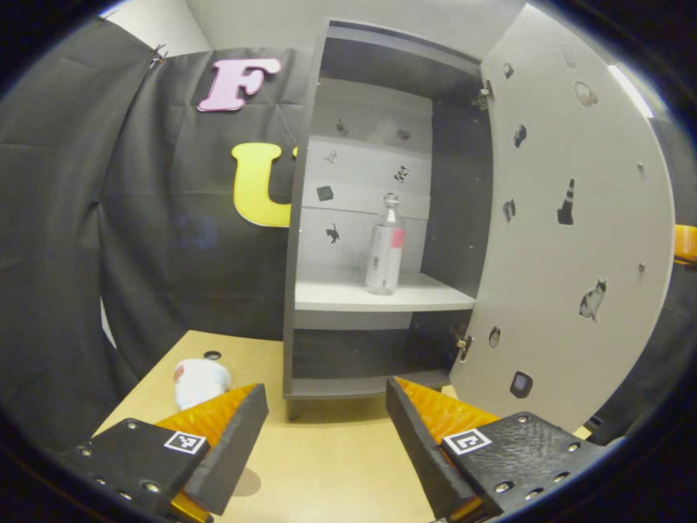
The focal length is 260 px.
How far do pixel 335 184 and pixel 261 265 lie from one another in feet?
1.243

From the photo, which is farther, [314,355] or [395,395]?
[314,355]

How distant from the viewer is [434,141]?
648 mm

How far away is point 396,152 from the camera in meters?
0.652

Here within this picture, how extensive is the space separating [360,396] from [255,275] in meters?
0.547

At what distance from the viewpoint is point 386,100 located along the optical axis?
0.613 meters

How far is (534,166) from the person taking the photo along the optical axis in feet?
0.983

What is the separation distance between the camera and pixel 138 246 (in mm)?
665

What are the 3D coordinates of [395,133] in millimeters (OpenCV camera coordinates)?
(143, -412, 640)

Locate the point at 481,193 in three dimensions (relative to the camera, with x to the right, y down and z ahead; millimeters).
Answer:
(279, -156, 464)

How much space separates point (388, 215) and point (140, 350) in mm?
1084

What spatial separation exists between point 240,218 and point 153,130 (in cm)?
54.8

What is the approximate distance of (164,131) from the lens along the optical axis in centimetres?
62.4

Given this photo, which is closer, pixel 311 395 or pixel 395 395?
pixel 395 395

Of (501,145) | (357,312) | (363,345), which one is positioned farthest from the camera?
(357,312)

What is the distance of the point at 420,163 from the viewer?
2.195 feet

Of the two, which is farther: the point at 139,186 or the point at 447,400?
the point at 139,186

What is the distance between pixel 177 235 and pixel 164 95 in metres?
0.672

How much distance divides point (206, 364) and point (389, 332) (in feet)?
1.620

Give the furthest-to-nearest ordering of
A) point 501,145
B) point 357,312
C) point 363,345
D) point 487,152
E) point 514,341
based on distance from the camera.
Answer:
point 357,312, point 363,345, point 487,152, point 501,145, point 514,341

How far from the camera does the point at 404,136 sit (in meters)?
0.646

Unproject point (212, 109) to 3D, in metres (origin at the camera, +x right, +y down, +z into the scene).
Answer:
(-0.471, -0.623, 0.667)

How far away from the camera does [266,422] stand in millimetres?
439
